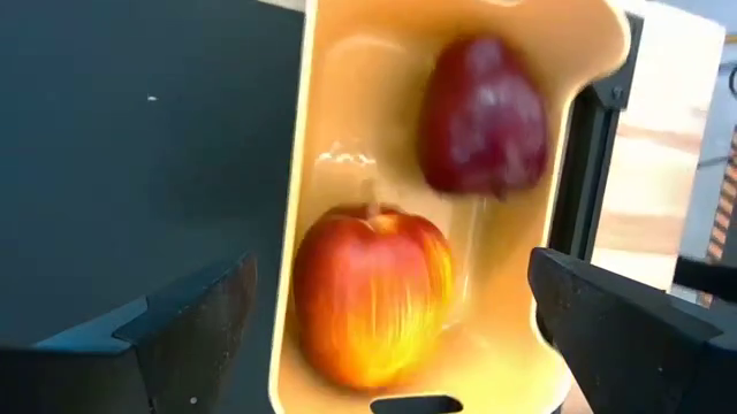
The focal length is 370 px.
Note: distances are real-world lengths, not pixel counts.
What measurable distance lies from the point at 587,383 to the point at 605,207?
24.3cm

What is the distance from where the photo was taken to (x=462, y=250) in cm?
24.5

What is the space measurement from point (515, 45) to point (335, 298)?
16.1cm

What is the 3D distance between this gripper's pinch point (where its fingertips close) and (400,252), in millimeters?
66

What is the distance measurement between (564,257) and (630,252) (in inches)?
10.16

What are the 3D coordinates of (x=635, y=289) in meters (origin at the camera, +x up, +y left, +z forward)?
(-0.018, -0.056, 0.078)

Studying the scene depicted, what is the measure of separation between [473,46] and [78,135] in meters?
0.21

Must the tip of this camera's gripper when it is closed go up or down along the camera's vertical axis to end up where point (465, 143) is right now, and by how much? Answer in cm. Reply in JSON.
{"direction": "up", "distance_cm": 4.9}

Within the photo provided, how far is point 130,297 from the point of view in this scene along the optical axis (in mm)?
212

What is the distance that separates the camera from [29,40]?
0.626 ft

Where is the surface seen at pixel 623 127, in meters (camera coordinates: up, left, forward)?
(0.059, -0.196, 0.283)

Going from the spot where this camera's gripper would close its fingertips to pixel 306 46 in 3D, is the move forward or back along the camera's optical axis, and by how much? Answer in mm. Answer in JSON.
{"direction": "forward", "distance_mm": 35}

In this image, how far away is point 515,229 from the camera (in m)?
0.23

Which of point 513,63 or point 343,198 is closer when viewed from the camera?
point 513,63

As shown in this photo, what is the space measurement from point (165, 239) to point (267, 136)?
0.277ft

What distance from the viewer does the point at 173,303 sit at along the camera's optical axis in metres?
0.07

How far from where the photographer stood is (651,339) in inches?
2.66

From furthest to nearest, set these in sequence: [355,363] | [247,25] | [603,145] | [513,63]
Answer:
[603,145], [247,25], [513,63], [355,363]

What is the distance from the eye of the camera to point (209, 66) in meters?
0.21

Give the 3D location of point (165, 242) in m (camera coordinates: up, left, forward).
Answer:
(-0.022, 0.117, 0.215)

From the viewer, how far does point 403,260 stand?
6.89 inches

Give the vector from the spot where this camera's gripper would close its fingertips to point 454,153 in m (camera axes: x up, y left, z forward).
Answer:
(0.044, -0.033, 0.078)

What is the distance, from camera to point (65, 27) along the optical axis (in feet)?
0.64

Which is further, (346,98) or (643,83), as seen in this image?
(643,83)

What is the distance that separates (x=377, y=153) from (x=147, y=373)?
18.0 cm

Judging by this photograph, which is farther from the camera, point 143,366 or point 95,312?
point 95,312

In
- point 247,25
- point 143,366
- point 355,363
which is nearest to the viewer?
point 143,366
